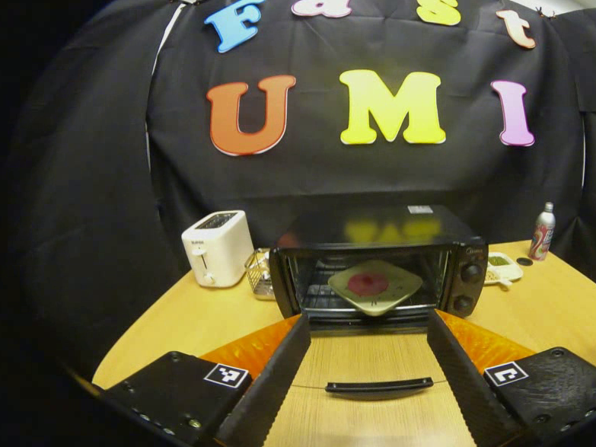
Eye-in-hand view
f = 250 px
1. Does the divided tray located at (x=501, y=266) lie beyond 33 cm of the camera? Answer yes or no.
yes
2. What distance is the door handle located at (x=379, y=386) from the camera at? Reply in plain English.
Depth: 23.1 cm.
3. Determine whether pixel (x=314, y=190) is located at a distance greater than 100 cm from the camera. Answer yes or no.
no
